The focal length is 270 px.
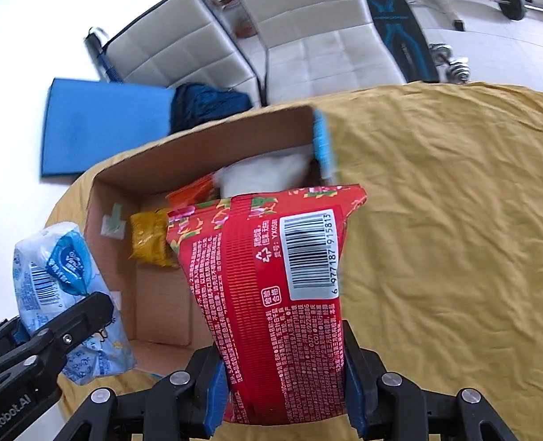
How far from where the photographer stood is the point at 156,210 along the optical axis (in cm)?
41.1

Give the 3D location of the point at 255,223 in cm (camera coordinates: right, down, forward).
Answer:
(-0.5, 0.1, 9.0)

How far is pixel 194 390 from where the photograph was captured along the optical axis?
0.221ft

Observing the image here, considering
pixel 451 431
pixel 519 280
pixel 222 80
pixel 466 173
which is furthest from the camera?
pixel 222 80

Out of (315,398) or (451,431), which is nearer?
(451,431)

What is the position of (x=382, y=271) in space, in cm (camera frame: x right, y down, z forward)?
(12.0, 5.3, 27.8)

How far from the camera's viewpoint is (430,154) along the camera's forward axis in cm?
28.3

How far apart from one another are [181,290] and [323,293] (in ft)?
1.060

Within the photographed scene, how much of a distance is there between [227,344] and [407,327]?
24.1 centimetres

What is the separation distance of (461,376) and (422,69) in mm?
1240

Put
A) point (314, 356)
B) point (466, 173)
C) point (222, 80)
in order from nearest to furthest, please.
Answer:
point (314, 356) < point (466, 173) < point (222, 80)

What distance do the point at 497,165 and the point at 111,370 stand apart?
426 millimetres

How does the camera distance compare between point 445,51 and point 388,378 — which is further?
point 445,51

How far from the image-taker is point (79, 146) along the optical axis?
583 millimetres

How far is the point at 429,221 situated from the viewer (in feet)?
0.886

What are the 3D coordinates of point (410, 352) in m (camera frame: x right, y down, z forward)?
(0.149, 0.137, 0.241)

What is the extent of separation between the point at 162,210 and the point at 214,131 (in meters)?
0.158

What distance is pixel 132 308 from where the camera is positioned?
384 mm

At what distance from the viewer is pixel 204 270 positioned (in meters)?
0.088

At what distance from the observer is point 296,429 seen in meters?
0.259

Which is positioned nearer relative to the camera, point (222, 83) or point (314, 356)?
point (314, 356)

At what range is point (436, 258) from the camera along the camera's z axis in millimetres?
258

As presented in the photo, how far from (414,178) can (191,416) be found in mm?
313
